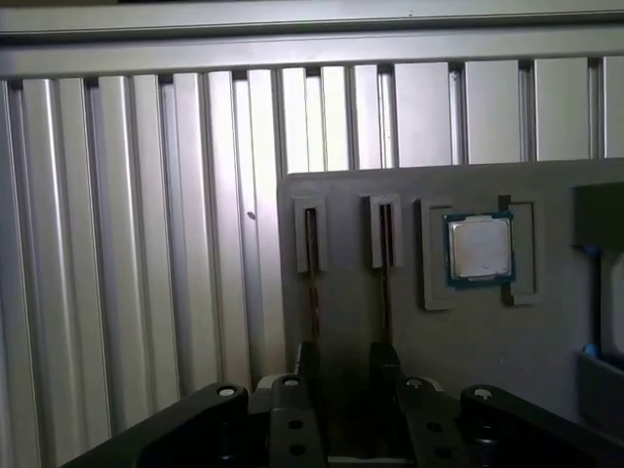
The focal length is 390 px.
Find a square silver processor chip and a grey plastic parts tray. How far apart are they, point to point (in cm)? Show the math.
Square silver processor chip: pixel (480, 239), depth ≈ 19.7 cm
Grey plastic parts tray: pixel (512, 335), depth ≈ 21.1 cm
Gap across the image ≈ 5.9 cm
Depth gap = 21.1 − 19.7 = 1.4 cm
Straight-line distance = √(gap across the image² + depth gap²) = √(5.9² + 1.4²) = 6.1 cm
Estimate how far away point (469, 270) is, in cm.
19.8
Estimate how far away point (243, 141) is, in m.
0.210
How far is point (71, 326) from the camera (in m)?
0.211
